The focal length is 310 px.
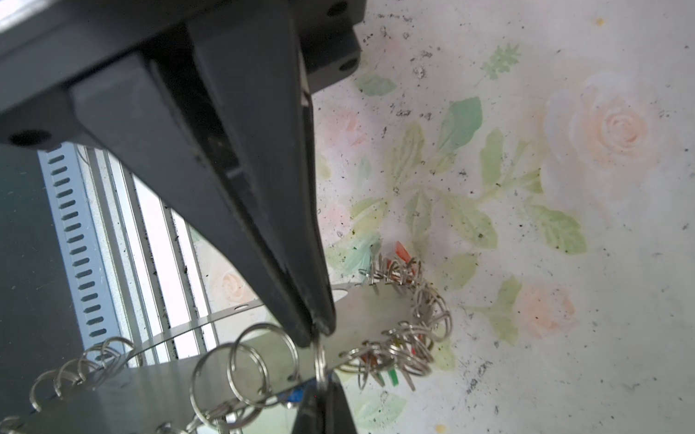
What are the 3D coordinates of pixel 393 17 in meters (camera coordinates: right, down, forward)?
(0.039, -0.167, 0.286)

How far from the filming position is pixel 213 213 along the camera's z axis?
7.0cm

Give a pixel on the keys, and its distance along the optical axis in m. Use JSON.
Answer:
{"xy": [397, 362], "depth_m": 0.119}

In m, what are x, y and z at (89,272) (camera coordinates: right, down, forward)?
(-0.248, 0.050, 0.278)

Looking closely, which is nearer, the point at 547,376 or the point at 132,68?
the point at 132,68

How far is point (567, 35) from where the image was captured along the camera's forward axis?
28.3 cm

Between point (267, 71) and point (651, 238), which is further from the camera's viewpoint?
point (651, 238)

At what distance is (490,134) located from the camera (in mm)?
280

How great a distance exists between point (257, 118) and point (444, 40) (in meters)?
0.272

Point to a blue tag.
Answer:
(296, 395)

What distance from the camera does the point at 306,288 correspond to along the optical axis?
8.2 centimetres

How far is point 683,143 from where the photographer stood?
27.8 centimetres

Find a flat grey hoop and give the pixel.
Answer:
(156,390)

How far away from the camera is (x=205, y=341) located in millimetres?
275

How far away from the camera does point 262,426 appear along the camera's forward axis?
0.883 ft

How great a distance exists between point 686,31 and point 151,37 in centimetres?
40.0

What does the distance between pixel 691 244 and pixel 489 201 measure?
0.158 meters

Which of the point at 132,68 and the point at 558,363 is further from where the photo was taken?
the point at 558,363

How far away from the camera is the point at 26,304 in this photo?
277 millimetres

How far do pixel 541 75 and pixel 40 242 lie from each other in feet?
1.588
